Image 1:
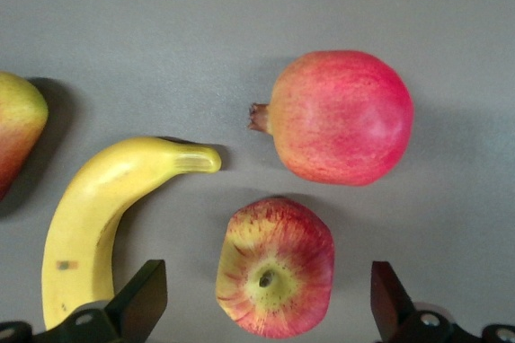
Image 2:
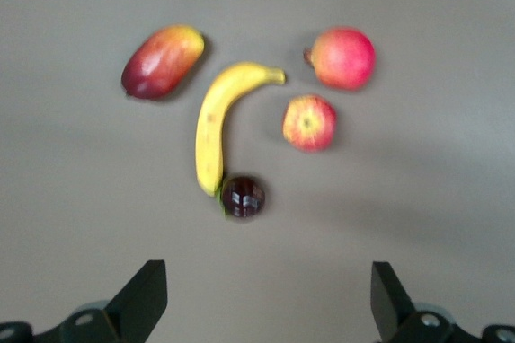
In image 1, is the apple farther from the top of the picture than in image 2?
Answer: yes
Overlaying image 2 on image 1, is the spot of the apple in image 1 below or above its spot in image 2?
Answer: below
